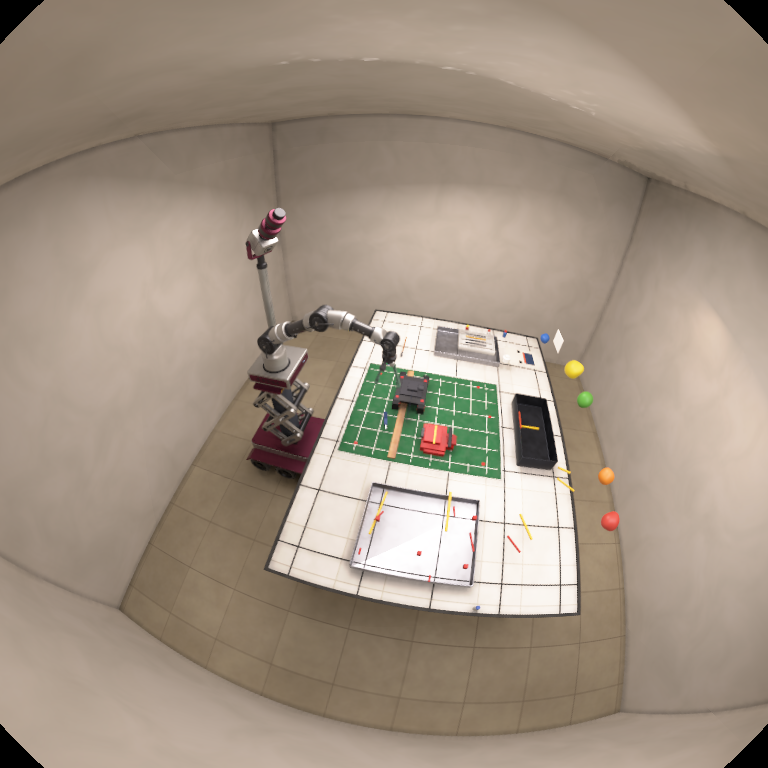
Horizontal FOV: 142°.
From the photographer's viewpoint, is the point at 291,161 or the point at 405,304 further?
the point at 405,304

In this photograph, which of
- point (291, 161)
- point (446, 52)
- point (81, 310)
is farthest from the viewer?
point (291, 161)

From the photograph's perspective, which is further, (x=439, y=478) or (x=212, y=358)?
(x=212, y=358)

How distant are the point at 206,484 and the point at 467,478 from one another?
6.588 feet

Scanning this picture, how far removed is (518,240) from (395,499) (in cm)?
259.2

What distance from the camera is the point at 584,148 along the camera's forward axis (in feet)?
5.598

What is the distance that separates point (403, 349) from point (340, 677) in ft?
7.347

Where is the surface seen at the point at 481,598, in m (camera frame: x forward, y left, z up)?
(1.031, -0.408, -0.897)

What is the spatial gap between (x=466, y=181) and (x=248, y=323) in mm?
2499

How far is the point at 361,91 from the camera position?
109.4 centimetres

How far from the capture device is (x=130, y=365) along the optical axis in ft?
4.952

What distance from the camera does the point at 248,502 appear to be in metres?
2.073

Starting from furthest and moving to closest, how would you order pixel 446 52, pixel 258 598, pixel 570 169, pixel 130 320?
pixel 570 169
pixel 258 598
pixel 130 320
pixel 446 52

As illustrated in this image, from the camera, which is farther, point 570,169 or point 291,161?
point 291,161

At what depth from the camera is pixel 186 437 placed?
2170 millimetres

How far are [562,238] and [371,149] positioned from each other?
6.549 ft

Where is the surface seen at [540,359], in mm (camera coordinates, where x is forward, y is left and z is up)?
(2195, -1220, 191)

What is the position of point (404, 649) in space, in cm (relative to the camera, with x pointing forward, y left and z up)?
(139.0, -12.5, -161.5)

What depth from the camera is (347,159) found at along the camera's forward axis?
2367 millimetres

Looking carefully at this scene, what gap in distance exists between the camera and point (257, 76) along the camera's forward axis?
2.113ft

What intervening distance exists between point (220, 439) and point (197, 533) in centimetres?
89.3

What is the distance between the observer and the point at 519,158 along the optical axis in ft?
6.674

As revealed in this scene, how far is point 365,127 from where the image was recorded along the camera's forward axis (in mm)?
2119
